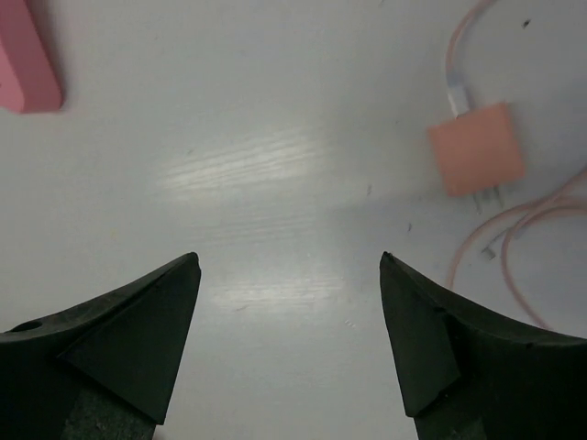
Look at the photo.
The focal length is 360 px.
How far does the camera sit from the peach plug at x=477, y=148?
7.4 inches
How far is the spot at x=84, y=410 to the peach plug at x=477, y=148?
7.6 inches
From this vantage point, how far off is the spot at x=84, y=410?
2.9 inches
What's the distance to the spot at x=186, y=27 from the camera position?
9.5 inches
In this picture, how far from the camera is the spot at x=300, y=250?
10.0 inches
